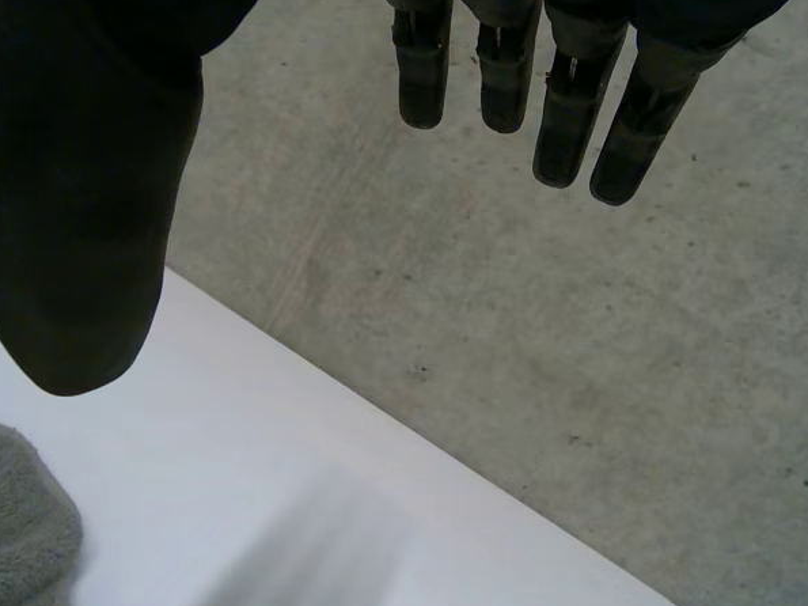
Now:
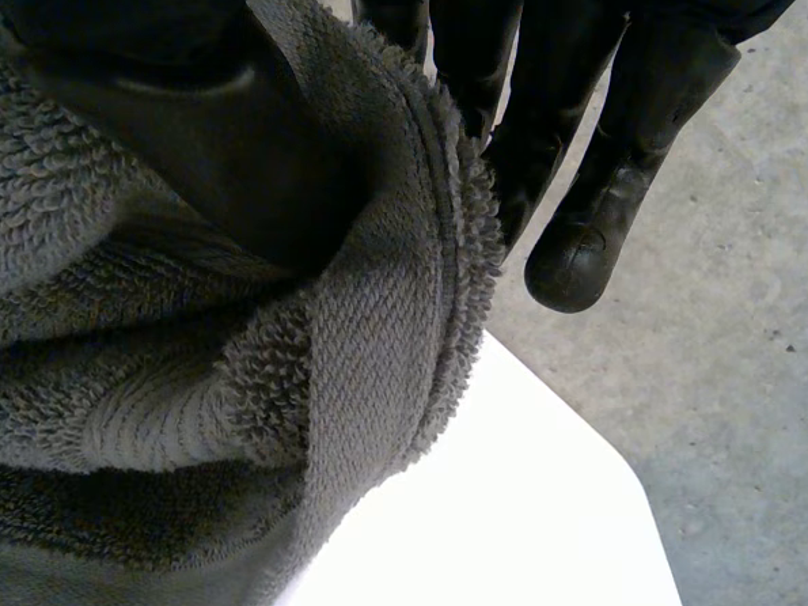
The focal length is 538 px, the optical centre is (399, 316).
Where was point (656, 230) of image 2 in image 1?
[652, 395]
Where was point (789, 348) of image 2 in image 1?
[806, 483]
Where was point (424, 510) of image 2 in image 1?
out of view
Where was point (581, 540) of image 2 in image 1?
out of view
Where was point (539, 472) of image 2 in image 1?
out of view
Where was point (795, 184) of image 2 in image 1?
[762, 341]
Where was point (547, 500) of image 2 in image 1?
out of view
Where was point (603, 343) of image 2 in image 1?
[631, 500]
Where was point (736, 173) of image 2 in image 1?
[708, 339]
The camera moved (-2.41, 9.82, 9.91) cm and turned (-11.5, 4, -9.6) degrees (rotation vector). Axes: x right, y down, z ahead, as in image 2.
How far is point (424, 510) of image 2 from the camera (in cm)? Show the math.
In image 1: out of view, so can't triangulate
Depth by eye: about 29.7 cm
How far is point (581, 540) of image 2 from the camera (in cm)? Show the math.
In image 1: out of view, so can't triangulate
Depth by eye: about 39.7 cm
